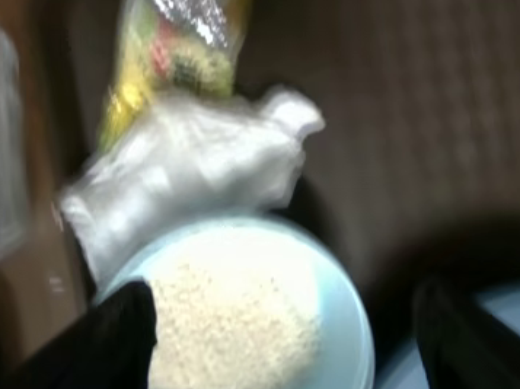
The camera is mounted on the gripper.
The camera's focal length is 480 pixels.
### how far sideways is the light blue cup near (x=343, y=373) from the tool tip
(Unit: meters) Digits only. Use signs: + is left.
-0.027

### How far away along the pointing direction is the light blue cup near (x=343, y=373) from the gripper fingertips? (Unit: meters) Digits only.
0.075

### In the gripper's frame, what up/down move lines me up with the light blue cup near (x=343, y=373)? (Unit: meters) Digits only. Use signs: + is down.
0.121

